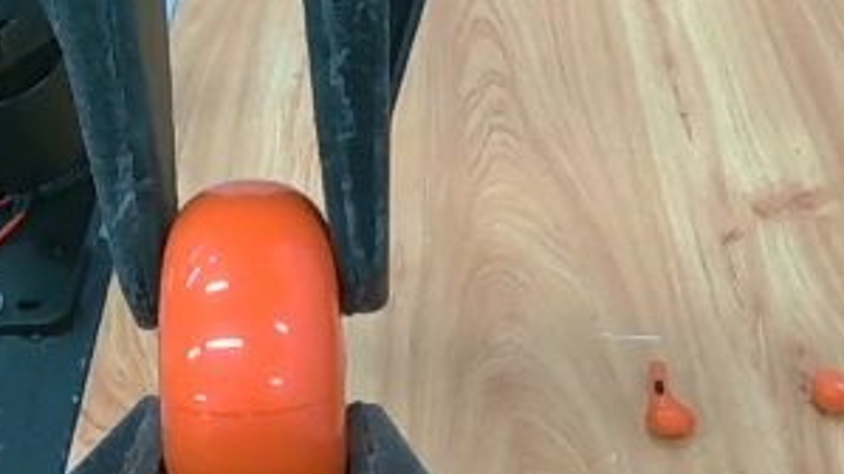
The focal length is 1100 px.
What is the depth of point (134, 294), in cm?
13.1
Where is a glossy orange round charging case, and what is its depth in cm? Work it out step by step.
Pixel: (252, 325)
Opposite edges: (163, 387), (343, 382)
Span in the image = sqrt((343 - 163)^2 + (387 - 382)^2) = 180 px
Actual span ≈ 1.9 cm
Depth = focal length * actual span / span in the image = 1100 * 1.9 / 180 = 11.6 cm
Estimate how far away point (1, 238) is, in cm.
48.5
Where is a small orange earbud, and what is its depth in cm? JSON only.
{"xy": [667, 416], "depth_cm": 37.6}
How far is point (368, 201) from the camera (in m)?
0.12
